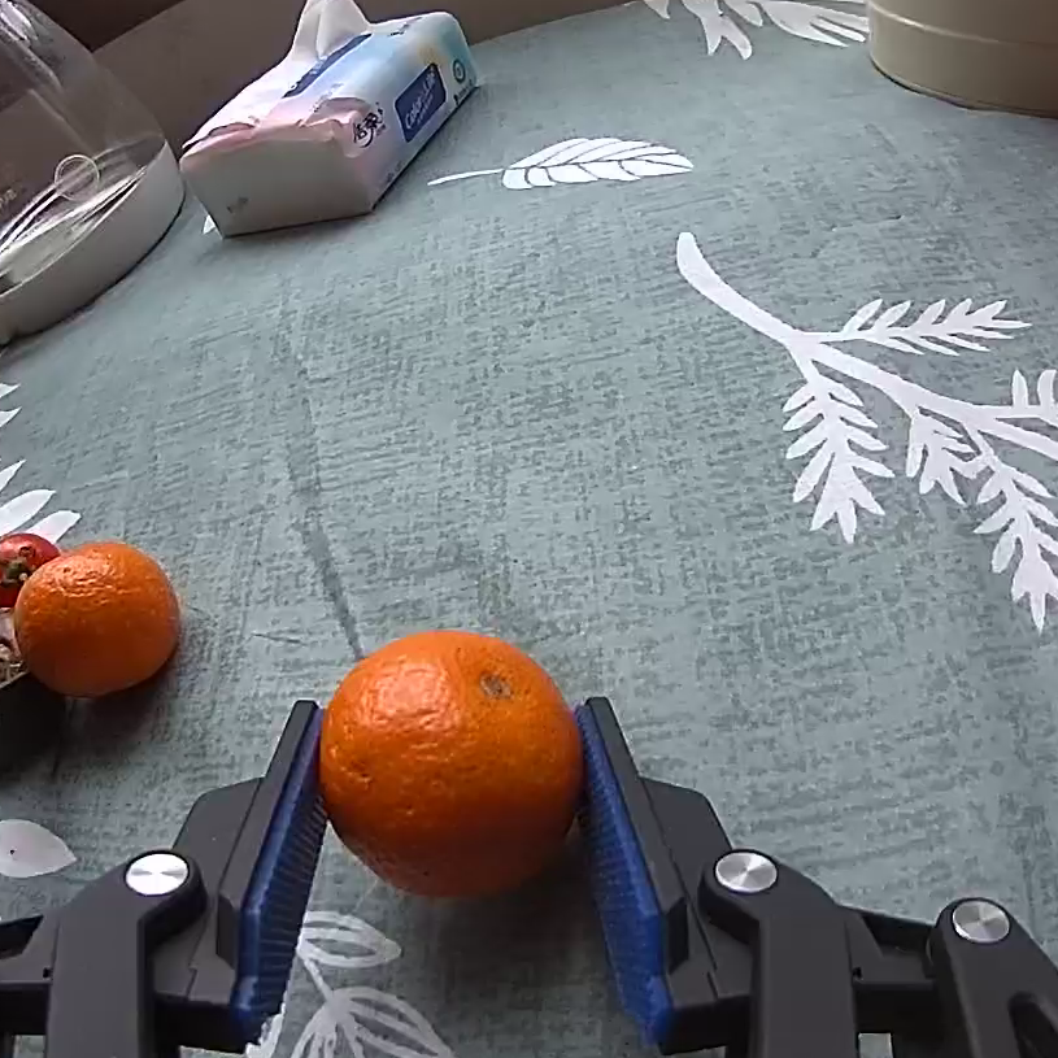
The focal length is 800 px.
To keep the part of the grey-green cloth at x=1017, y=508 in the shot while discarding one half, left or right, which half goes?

left

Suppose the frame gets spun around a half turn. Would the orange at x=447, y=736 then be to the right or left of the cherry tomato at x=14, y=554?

left

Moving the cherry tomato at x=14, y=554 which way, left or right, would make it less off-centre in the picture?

right

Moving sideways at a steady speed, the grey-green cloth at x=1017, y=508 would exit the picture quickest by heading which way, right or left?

right

